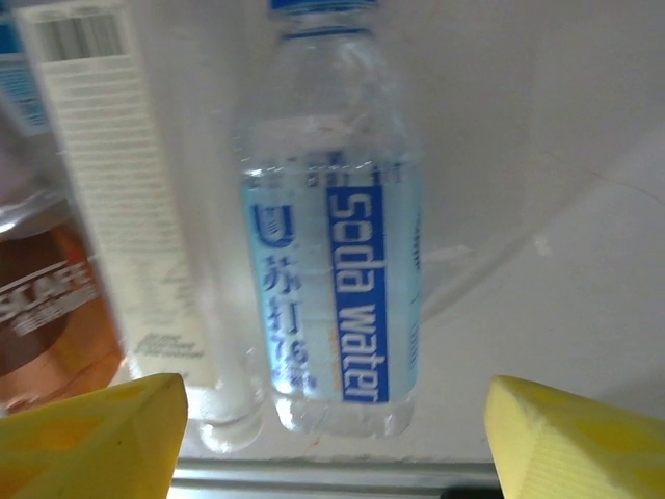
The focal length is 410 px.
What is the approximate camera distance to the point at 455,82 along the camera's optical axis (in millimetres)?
145

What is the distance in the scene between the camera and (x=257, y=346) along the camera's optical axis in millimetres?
199

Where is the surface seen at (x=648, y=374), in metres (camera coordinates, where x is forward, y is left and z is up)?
(0.179, -0.141, -0.055)

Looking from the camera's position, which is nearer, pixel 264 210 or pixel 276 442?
pixel 264 210

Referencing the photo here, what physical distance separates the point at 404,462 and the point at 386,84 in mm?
198

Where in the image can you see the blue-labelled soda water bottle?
(333, 270)

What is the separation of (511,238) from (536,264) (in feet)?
0.05

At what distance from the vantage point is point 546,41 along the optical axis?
135 mm

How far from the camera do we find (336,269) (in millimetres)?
120

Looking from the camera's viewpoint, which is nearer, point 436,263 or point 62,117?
point 62,117

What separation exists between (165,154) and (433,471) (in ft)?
0.71

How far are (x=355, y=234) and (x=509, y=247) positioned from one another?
3.30 inches

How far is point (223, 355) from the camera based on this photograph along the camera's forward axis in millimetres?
147

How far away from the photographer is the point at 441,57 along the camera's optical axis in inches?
5.61

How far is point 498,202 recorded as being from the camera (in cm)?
16.0

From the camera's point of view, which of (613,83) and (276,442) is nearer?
(613,83)

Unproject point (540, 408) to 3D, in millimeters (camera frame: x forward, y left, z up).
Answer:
(75, -39, -29)

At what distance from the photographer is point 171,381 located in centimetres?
8.7
